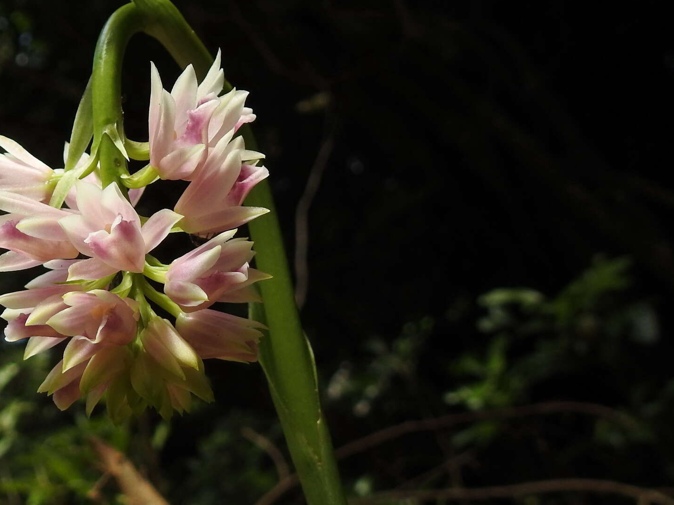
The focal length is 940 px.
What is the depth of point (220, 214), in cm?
21.7
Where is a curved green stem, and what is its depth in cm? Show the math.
Position in the image: (111, 91)
Endpoints: (103, 184), (118, 8)
Span in the image = sqrt((118 - 103)^2 + (184 - 8)^2) = 177 px
Physical span: about 4.2 cm
Depth = focal length * physical span / span in the image = 940 * 4.2 / 177 = 22.3 cm
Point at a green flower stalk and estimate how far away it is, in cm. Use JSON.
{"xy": [121, 244], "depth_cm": 20.4}
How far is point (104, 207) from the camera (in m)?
0.21
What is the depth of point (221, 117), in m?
0.22
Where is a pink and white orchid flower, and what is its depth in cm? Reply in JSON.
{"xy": [18, 174], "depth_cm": 22.4}
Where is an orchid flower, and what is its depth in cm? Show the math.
Position in the image: (190, 120)
Endpoints: (156, 170), (223, 72)
Span in the image = sqrt((223 - 156)^2 + (170 - 72)^2) = 119 px
Physical span: about 2.8 cm
Depth = focal length * physical span / span in the image = 940 * 2.8 / 119 = 22.1 cm
